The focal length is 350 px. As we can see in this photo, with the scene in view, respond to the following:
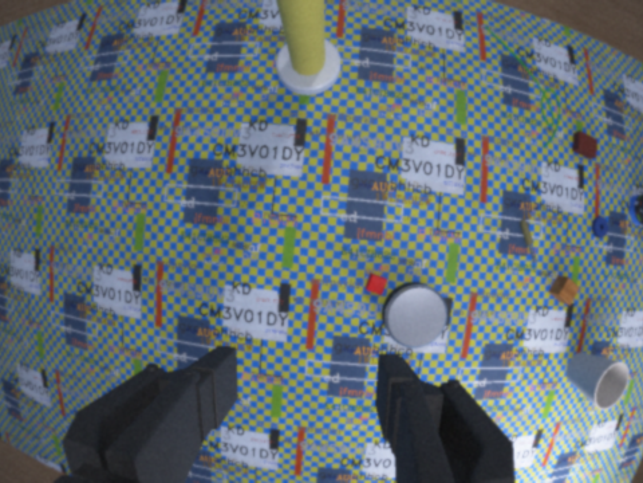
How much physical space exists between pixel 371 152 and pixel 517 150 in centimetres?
22.6

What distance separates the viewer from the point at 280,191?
46.6cm

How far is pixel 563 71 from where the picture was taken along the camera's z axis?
0.452 metres

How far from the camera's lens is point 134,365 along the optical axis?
0.476 m

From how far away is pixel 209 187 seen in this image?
468 millimetres

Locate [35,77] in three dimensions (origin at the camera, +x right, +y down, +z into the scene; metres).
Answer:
(-0.555, -0.319, 0.470)

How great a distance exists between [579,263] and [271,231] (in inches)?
19.05

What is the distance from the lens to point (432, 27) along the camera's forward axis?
1.497ft

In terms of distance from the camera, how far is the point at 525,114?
0.456 meters

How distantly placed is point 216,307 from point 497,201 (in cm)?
42.7

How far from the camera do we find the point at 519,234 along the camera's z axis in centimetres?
46.1

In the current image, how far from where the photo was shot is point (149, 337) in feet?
1.557

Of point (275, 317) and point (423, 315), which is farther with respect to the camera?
point (275, 317)

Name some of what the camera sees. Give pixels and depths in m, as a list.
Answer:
- cube (564, 289): 0.430 m
- plug (528, 238): 0.449 m
- can (414, 314): 0.431 m
- block (375, 283): 0.445 m
- cup (591, 374): 0.391 m
- gear (599, 227): 0.447 m

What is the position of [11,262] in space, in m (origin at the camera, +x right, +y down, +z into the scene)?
(-0.582, 0.039, 0.478)

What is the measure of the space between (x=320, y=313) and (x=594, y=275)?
0.454 m

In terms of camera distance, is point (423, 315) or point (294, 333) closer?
point (423, 315)
